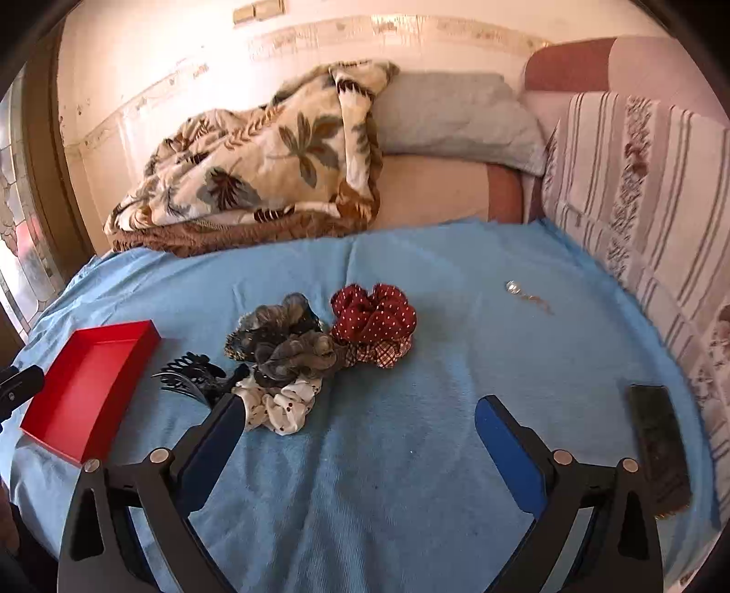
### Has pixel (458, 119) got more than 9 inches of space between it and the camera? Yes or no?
yes

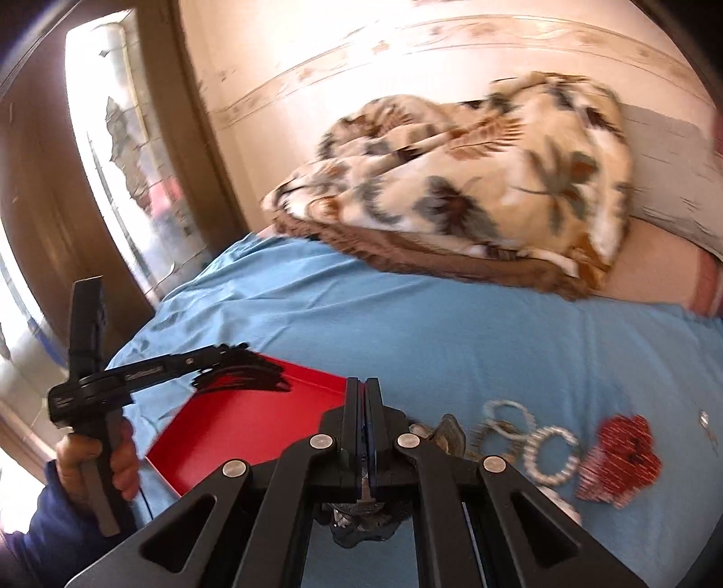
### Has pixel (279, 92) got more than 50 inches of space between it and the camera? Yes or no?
no

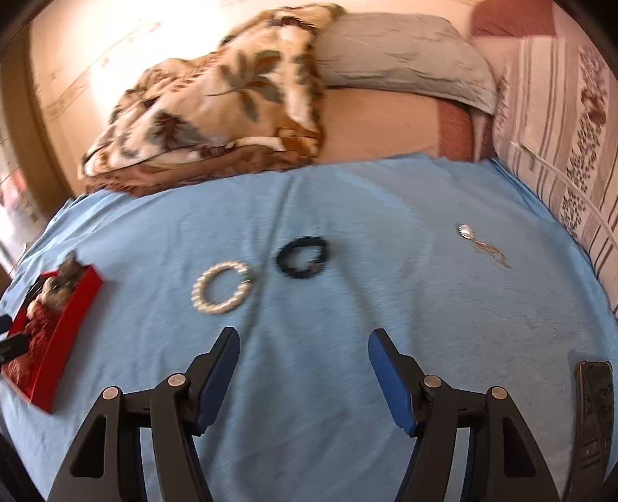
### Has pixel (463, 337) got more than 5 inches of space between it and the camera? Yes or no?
yes

